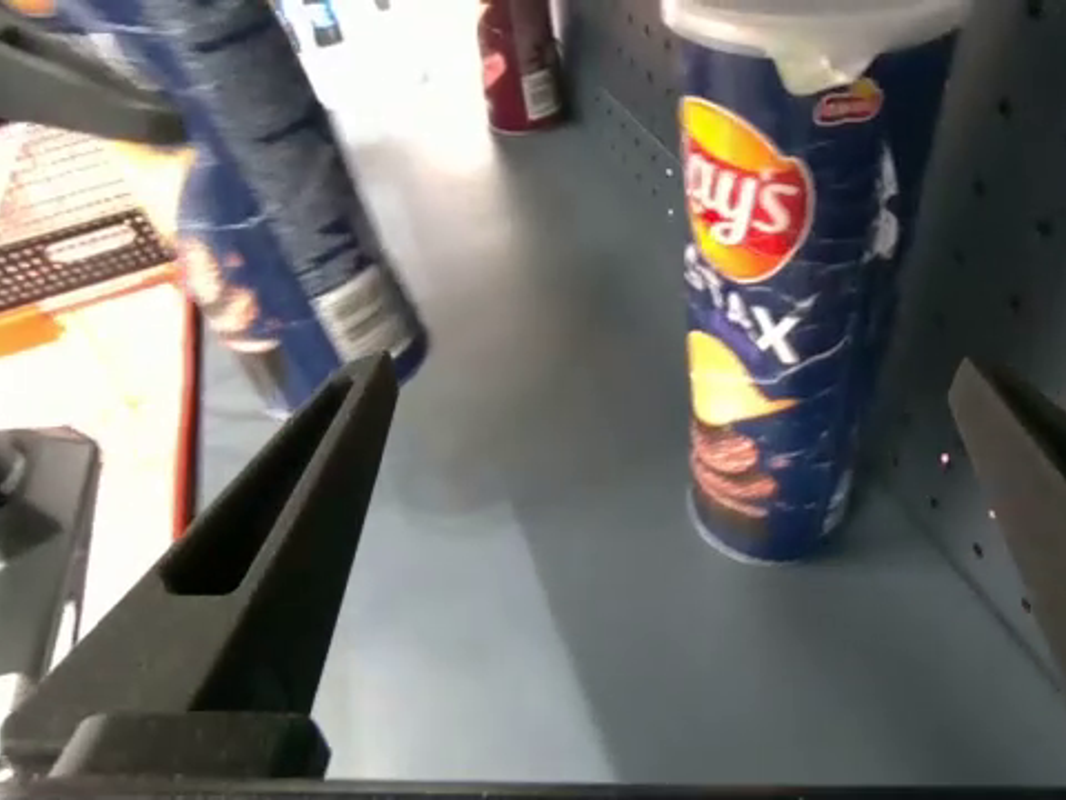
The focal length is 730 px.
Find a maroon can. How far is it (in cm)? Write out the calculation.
Position in the image: (520, 58)
Opposite edges: (482, 69), (559, 60)
Size in the image = √((559 - 482)² + (69 - 60)²) = 78 px
Real size ≈ 5.7 cm
Distance from the camera = focal length × real size / size in the image = 730 × 5.7 / 78 = 53.3 cm
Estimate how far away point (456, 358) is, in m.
0.396
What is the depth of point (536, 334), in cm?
40.4
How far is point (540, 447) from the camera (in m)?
0.348
